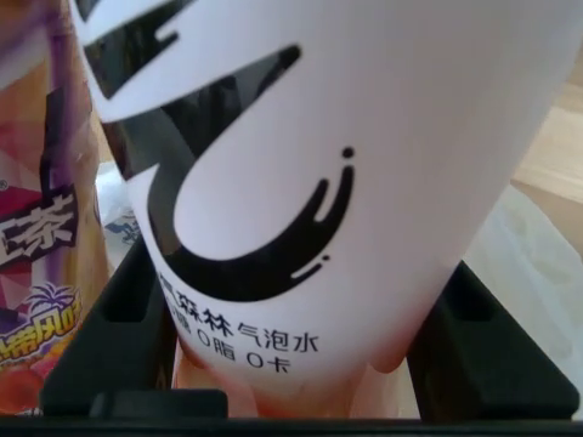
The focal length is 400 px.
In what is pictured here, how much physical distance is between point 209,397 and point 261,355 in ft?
0.045

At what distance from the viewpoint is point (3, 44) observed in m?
0.077

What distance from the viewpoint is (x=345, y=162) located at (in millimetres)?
50

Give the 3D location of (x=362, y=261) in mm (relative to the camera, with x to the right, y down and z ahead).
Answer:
(10, 6, 60)

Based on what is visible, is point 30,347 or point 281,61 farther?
point 30,347

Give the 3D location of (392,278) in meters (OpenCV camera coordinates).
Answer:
(0.016, 0.010, 0.064)

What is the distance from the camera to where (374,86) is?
44 mm

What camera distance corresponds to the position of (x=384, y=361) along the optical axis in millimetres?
83

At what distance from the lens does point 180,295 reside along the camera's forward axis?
71mm

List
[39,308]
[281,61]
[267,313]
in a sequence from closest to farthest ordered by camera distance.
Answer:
[281,61]
[267,313]
[39,308]

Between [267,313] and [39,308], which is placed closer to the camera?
[267,313]

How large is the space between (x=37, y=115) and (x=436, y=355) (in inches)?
4.12

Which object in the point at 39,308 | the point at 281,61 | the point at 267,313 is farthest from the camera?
the point at 39,308

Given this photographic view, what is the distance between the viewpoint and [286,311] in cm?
6.5

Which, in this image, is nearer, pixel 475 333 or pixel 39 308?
pixel 475 333

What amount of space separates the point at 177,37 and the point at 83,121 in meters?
0.079

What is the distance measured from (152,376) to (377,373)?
0.046 metres

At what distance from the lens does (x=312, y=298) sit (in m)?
0.063

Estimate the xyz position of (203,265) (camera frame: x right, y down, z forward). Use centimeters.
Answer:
(-1.4, 0.8, 6.2)

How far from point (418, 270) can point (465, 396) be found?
0.027 meters

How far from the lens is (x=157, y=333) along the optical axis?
0.248 ft

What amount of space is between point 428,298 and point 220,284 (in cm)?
3.9

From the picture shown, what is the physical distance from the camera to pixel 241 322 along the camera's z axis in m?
0.068
